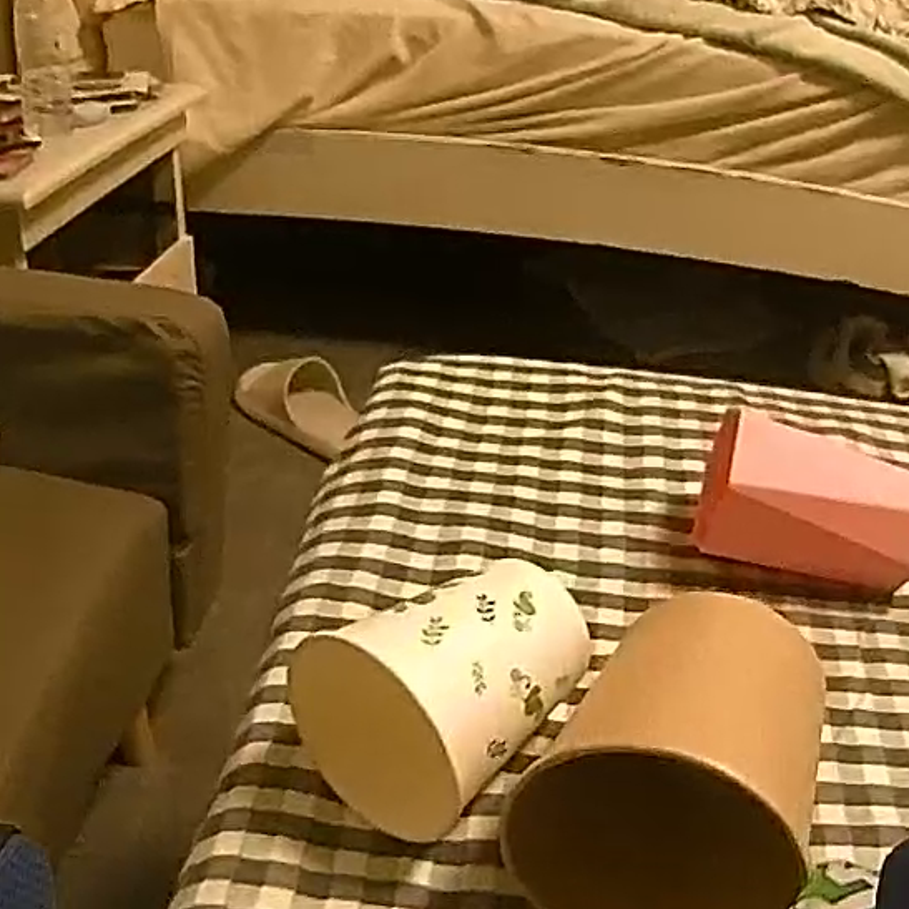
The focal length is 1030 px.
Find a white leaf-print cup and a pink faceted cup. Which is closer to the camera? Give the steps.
White leaf-print cup: at (444, 692), depth ~ 28.8 cm
Pink faceted cup: at (810, 501), depth ~ 40.1 cm
Depths: 28.8 < 40.1
Answer: white leaf-print cup
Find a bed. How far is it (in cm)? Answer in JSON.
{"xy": [668, 77], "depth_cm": 128.3}
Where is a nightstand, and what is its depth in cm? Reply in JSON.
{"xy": [83, 165], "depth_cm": 103.0}
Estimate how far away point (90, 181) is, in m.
1.09
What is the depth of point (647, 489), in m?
0.48
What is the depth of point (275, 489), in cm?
132.8
